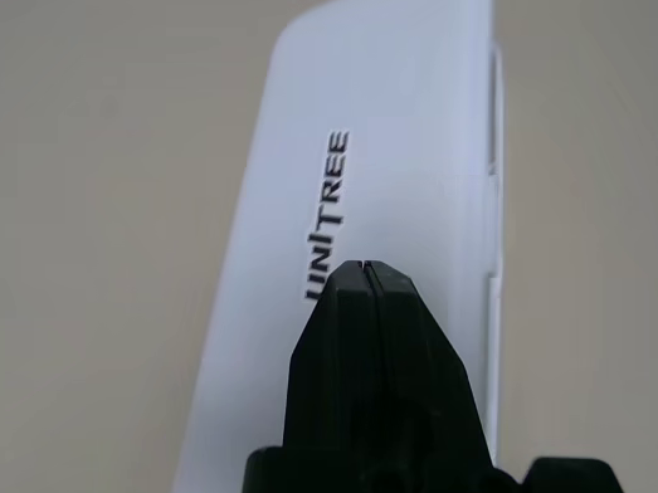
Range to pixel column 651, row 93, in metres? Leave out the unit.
0.18
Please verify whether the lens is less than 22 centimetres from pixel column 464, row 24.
yes
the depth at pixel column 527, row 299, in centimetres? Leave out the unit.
16
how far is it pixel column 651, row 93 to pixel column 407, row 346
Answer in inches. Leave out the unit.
6
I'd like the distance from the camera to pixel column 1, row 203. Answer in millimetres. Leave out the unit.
231
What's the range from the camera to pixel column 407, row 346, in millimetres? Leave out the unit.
81
